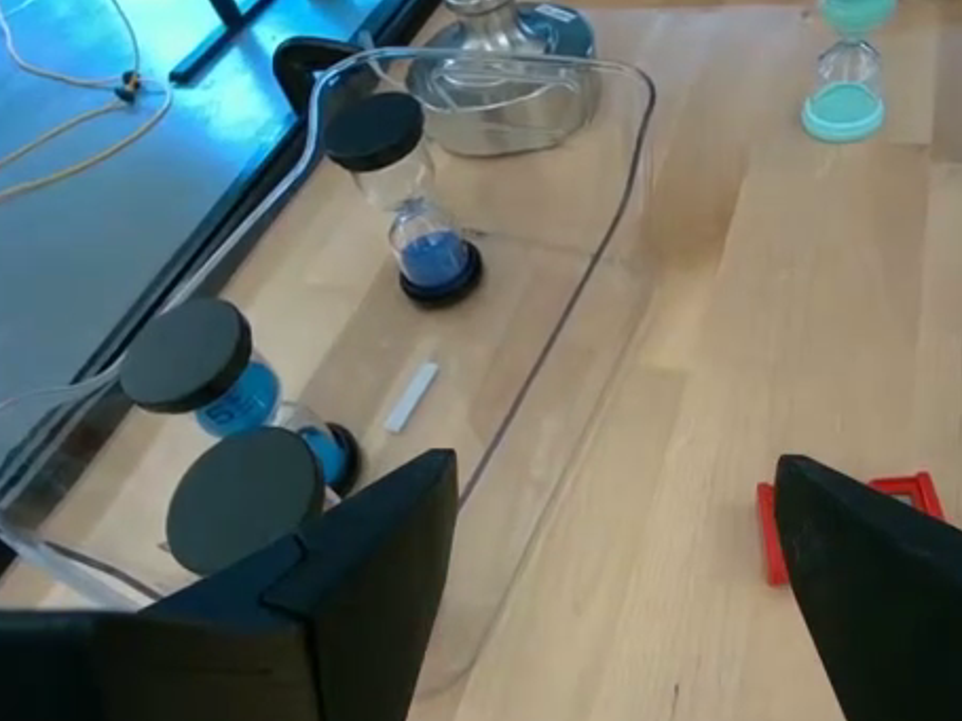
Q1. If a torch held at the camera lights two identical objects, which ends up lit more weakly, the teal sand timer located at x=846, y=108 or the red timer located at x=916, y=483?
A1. the teal sand timer

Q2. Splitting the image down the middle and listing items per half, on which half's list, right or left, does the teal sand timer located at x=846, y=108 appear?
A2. right

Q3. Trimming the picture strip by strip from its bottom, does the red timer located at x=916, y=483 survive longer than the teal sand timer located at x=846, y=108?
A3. no

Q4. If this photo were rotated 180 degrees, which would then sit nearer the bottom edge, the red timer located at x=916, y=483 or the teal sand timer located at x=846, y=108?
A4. the teal sand timer

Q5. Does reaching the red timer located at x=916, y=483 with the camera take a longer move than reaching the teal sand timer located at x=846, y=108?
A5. no

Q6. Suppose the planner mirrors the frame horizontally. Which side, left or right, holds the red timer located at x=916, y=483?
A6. left

